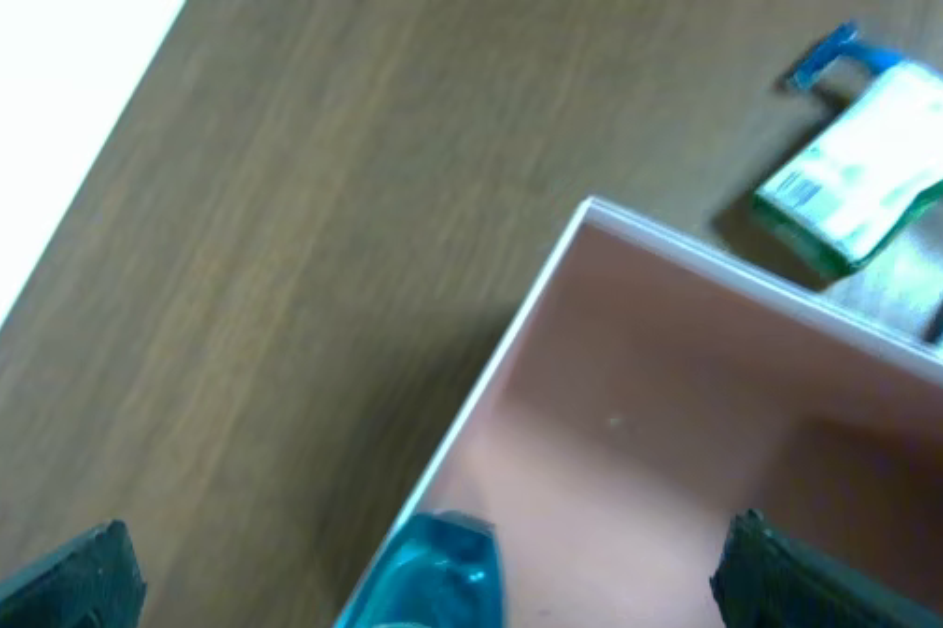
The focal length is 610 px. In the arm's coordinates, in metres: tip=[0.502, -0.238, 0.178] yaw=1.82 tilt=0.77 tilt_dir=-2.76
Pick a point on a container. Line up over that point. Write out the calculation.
Container: at (689, 399)
Going straight down, the gripper lands at: (480, 538)
Error right in the picture ≈ 0.096 m
Error up in the picture ≈ 0.060 m
Picture right, in the arm's axes = (cos(yaw), sin(yaw)) = (cos(1.82), sin(1.82)) = (-0.247, 0.969)
Picture up, in the arm's axes = (-sin(yaw), cos(yaw)) = (-0.969, -0.247)
Move = error right × picture right + error up × picture up = 0.096 × (-0.247, 0.969) + 0.060 × (-0.969, -0.247) = (-0.082, 0.078) m
New position = tip + move = (0.502, -0.238) + (-0.082, 0.078) = (0.420, -0.160) m
Distance to move = √((-0.082)² + 0.078²) = 0.113 m
Lined up before the move (within 0.02 m)? 0.113 ≥ 0.02, so no
